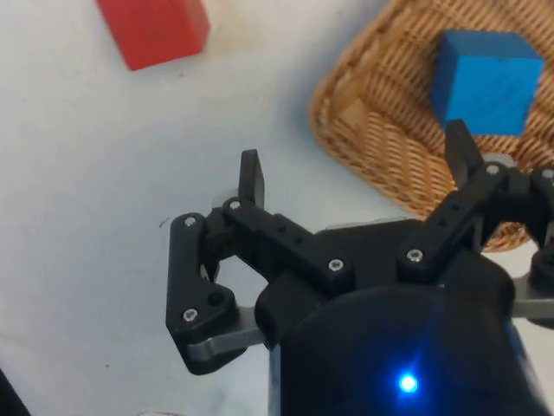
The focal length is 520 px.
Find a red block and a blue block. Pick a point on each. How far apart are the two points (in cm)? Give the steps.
Red block: at (156, 30), depth ≈ 31.2 cm
Blue block: at (485, 80), depth ≈ 30.9 cm
Offset across the image ≈ 19.4 cm
Depth offset = 31.2 − 30.9 = 0.3 cm
Total distance = √(offset across the image² + depth offset²) = √(19.4² + 0.3²) = 19.4 cm
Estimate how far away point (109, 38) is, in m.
0.365
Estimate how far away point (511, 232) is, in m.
0.388
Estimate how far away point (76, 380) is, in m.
0.593
